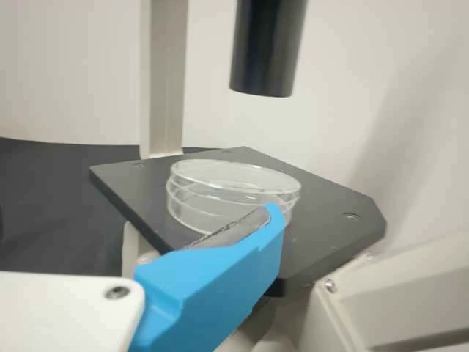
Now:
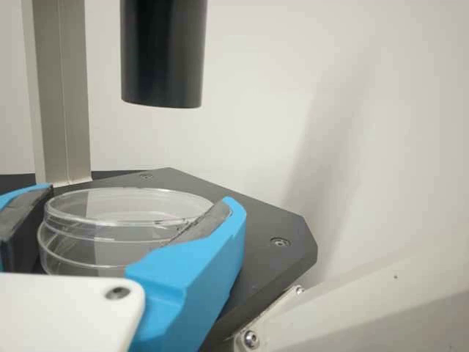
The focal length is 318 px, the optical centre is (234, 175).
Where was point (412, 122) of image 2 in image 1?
out of view
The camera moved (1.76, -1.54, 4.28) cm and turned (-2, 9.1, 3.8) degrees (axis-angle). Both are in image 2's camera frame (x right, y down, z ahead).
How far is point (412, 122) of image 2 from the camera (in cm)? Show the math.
Match in image 1: out of view, so can't triangulate
Estimated depth ≈ 26.9 cm
